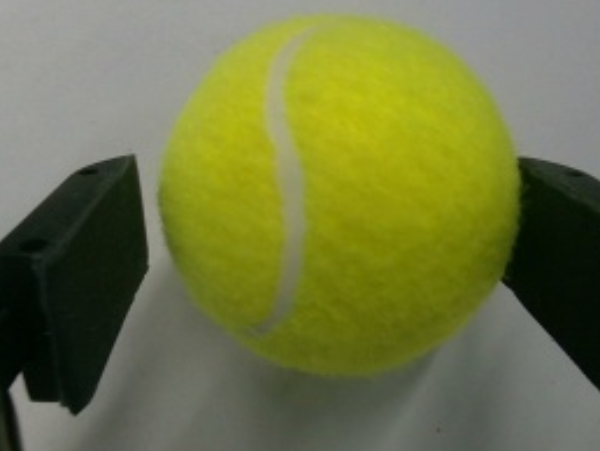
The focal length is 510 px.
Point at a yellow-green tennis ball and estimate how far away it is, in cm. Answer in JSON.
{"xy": [340, 180], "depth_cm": 6.9}
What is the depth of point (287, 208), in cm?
7.0
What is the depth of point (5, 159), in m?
0.13
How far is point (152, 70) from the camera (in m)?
0.14
